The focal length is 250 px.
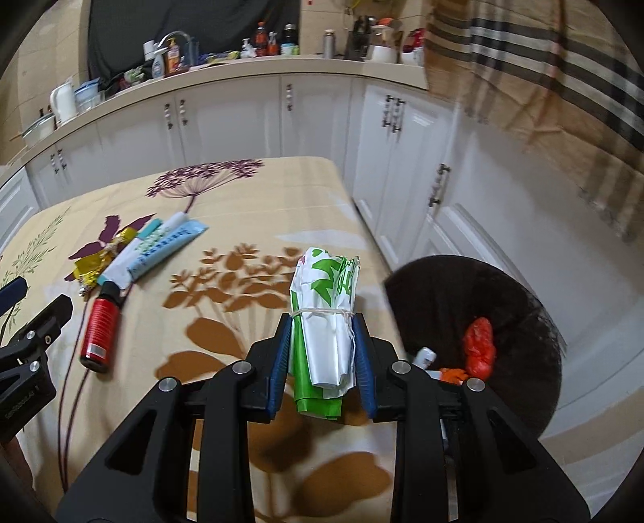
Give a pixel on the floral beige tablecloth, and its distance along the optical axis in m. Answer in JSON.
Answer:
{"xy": [248, 194], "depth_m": 0.260}

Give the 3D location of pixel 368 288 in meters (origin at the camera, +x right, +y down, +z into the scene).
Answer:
(0.032, 0.020, 0.171)

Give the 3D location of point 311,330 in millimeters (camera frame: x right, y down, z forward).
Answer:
(-5, 31, 104)

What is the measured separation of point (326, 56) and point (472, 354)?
4.942ft

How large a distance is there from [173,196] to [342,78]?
900 mm

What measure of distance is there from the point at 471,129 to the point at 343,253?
17.64 inches

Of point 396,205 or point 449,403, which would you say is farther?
point 396,205

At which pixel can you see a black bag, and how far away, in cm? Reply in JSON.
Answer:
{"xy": [502, 290], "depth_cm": 29.2}

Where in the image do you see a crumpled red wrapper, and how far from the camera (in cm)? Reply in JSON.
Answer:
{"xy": [478, 345], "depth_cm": 29.6}

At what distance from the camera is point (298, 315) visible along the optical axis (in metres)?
0.113

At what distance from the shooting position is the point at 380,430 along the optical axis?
0.105 m

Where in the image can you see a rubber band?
[323, 311]

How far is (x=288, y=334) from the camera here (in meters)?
0.105

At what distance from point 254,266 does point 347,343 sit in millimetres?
106

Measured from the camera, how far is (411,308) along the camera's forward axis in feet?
1.022

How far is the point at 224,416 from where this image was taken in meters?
0.055

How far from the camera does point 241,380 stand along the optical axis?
0.233 feet

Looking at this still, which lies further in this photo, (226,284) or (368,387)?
(226,284)

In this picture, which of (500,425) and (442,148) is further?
(442,148)

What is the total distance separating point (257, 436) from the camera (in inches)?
3.96

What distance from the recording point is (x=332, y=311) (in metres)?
0.112
